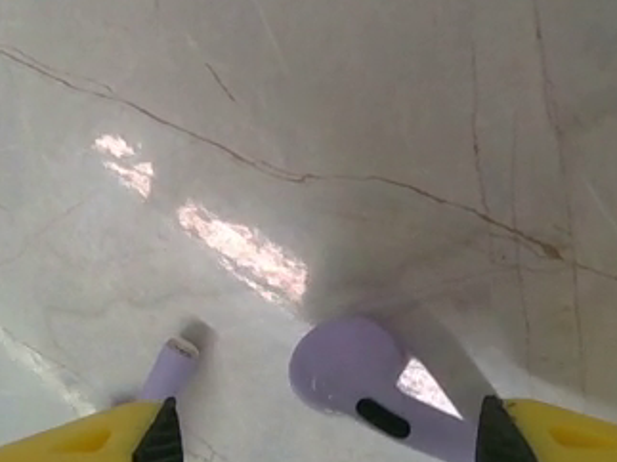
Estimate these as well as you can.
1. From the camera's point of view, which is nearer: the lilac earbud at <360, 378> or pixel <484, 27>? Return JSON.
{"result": "pixel <484, 27>"}
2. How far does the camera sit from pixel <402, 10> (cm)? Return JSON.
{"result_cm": 9.7}
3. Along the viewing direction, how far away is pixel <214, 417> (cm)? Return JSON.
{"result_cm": 12.9}
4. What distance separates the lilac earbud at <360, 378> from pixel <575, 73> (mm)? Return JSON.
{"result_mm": 55}
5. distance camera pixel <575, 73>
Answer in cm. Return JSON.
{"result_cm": 9.2}
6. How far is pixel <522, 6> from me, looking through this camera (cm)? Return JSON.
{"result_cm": 9.2}
